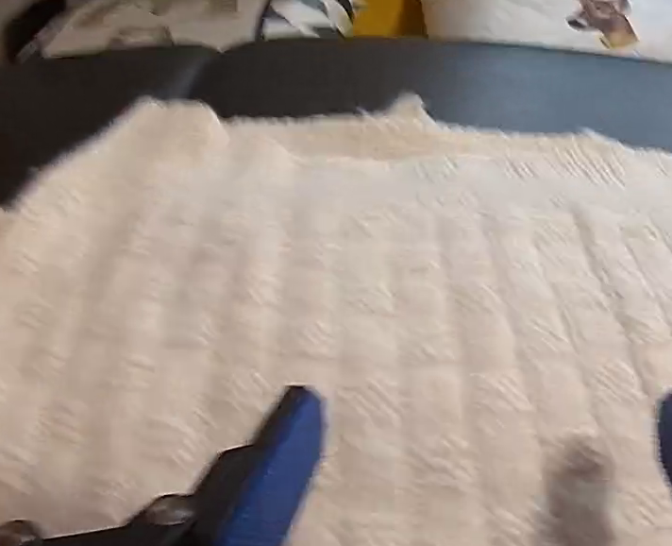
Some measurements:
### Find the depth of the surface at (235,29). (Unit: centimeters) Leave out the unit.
70.5

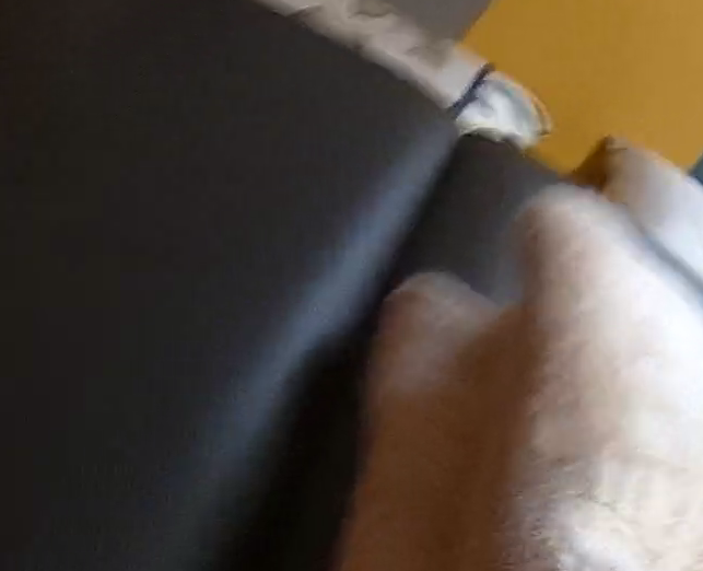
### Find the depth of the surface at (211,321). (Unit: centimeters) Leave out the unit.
23.3

